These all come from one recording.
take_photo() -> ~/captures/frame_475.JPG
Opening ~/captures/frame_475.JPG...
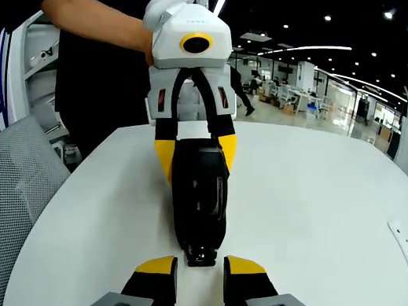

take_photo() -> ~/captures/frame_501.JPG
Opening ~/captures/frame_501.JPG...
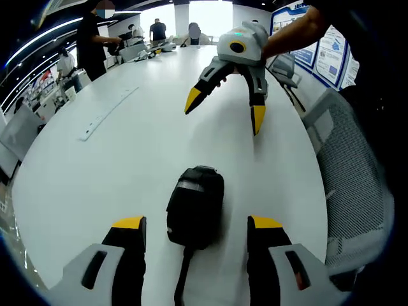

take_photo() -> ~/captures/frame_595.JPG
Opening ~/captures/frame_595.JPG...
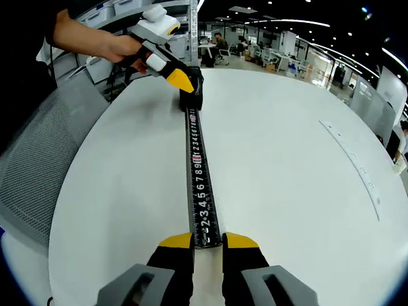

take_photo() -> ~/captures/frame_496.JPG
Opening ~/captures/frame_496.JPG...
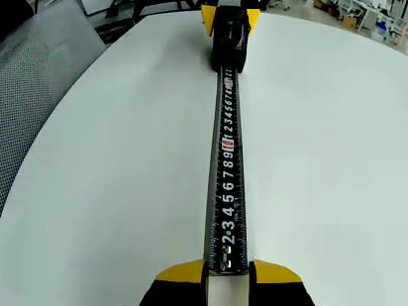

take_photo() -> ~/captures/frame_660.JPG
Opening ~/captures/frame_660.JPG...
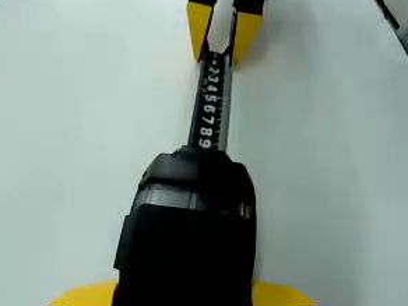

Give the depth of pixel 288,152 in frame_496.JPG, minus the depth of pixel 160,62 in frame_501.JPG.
-19.7 inches
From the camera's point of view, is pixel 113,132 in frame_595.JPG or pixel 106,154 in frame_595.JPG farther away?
pixel 113,132 in frame_595.JPG
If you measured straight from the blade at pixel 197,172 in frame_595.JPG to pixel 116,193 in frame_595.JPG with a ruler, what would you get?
~4.3 inches
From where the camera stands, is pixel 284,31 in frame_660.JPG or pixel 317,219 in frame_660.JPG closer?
pixel 317,219 in frame_660.JPG
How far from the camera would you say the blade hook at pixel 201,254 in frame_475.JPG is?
~4.8 inches
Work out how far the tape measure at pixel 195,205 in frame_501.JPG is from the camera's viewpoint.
~4.0 inches
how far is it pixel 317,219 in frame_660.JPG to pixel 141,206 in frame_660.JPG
~5.7 inches
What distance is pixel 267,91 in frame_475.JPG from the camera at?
~184.1 inches
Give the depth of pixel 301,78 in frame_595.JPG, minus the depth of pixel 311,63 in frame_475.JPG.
-35.6 inches
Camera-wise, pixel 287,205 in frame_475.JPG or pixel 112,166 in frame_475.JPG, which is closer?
pixel 287,205 in frame_475.JPG
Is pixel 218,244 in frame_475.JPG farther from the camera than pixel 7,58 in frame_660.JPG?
no
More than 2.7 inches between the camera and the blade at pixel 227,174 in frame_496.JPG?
yes
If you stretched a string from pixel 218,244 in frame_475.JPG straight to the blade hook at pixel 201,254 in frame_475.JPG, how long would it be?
~0.7 inches
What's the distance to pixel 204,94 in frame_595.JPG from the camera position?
~13.3 inches
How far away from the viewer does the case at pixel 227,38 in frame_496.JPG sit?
~9.4 inches
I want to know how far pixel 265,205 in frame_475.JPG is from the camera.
~7.6 inches
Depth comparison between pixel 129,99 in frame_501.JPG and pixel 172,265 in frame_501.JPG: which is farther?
pixel 129,99 in frame_501.JPG
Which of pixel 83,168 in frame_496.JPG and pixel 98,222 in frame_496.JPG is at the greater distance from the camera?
pixel 83,168 in frame_496.JPG
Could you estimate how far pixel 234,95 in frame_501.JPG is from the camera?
~14.8 inches
